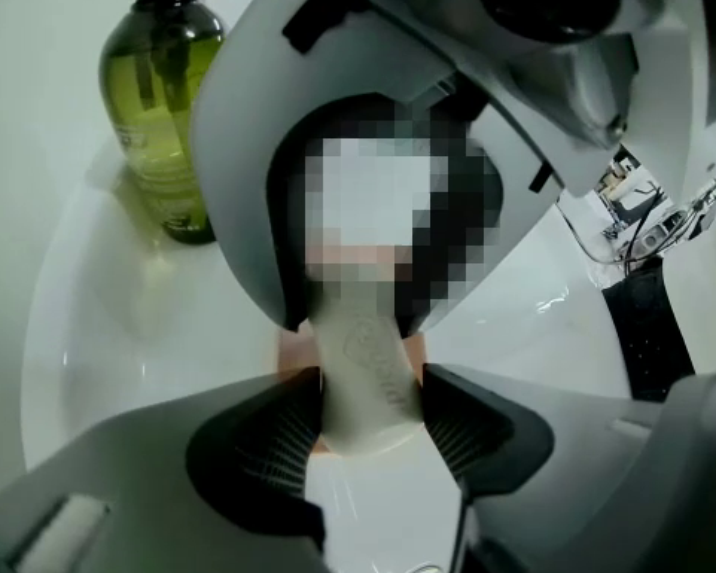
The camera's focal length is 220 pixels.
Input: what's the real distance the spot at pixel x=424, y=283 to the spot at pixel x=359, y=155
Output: 0.067 m
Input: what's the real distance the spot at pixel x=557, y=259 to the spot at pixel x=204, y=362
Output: 0.387 m
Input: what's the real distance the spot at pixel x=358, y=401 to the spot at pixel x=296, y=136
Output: 0.086 m
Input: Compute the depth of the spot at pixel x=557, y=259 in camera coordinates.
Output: 0.241 m
